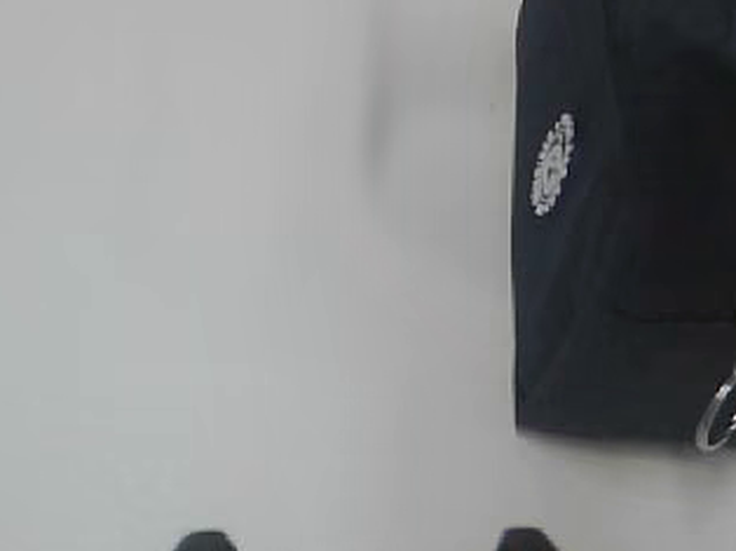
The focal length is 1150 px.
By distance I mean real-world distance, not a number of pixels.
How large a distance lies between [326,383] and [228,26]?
0.219 metres

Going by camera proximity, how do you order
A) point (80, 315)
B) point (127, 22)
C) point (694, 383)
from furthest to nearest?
1. point (127, 22)
2. point (80, 315)
3. point (694, 383)

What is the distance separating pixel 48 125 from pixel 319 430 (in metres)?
0.213

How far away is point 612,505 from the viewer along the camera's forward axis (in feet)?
1.285

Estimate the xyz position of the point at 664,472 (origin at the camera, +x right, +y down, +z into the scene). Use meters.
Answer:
(0.102, 0.068, 0.399)

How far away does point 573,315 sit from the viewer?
0.365m

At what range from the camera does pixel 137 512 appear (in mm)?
401

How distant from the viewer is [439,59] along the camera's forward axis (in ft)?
1.776

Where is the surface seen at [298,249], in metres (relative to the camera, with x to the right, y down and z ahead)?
(-0.029, -0.011, 0.475)

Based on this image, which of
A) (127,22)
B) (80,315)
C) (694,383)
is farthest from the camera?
(127,22)

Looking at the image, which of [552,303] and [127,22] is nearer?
[552,303]

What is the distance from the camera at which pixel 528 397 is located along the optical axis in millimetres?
402

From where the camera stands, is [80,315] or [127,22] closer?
[80,315]

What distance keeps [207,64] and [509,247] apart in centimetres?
18.0

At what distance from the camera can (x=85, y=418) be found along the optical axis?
42.8 cm

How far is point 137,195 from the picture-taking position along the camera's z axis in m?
0.499

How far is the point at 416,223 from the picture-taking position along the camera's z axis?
478 millimetres

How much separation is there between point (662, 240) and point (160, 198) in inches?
9.52

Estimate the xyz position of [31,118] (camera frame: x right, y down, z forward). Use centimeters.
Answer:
(-15.6, -7.3, 53.5)

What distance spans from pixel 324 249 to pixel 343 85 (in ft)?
0.326

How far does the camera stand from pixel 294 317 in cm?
45.2

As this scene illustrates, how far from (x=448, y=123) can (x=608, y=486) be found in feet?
0.620
